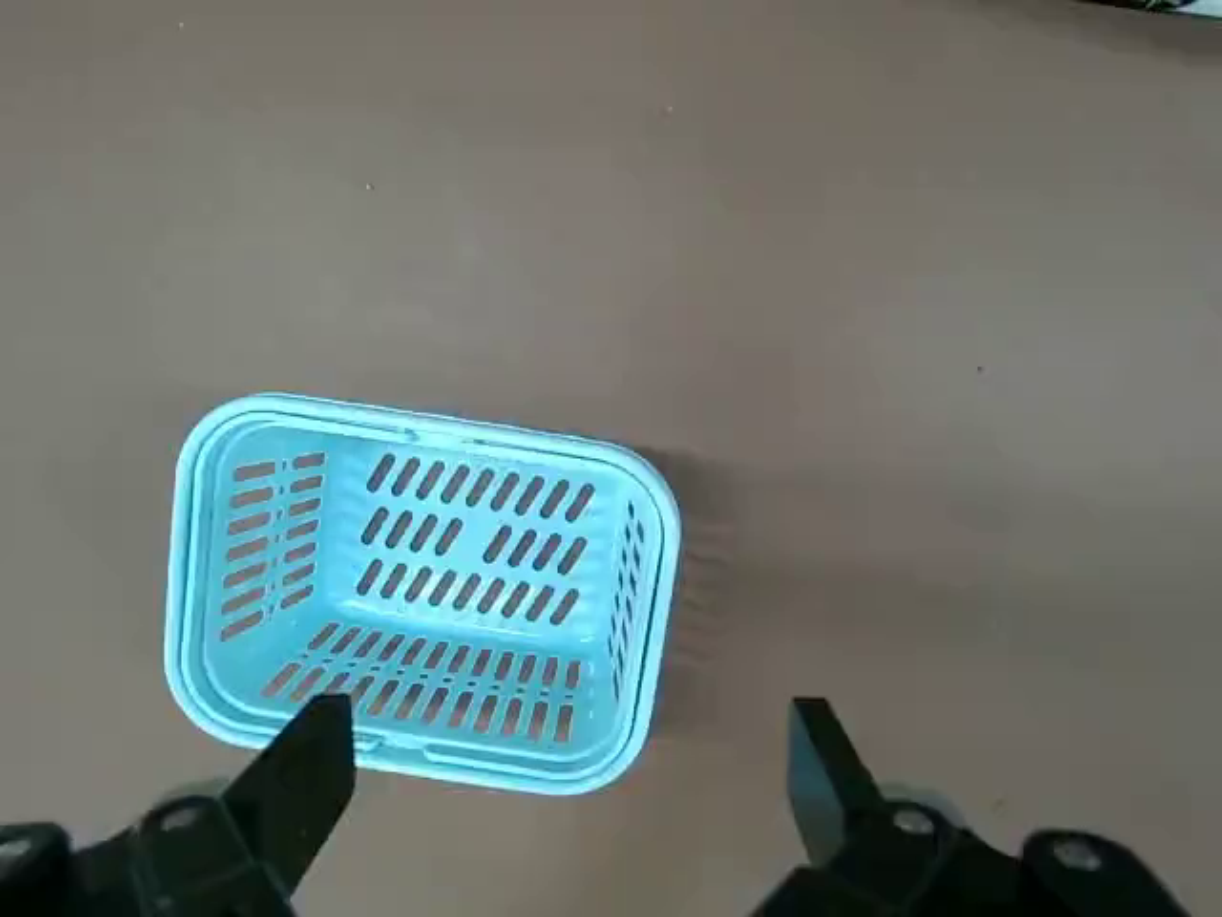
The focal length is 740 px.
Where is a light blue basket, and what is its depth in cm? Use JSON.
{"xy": [464, 574], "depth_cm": 65.1}
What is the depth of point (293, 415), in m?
0.461
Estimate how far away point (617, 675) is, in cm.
53.3
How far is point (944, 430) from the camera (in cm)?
62.8
